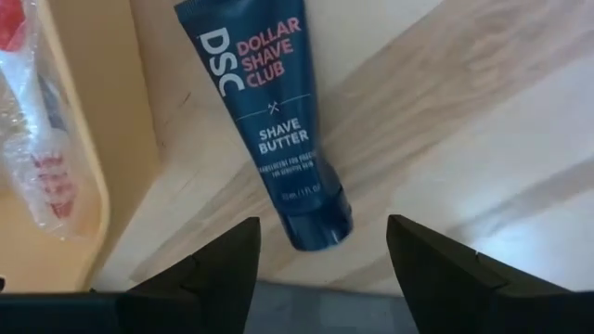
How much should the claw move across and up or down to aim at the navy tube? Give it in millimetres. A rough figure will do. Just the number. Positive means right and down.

(-26, -63)

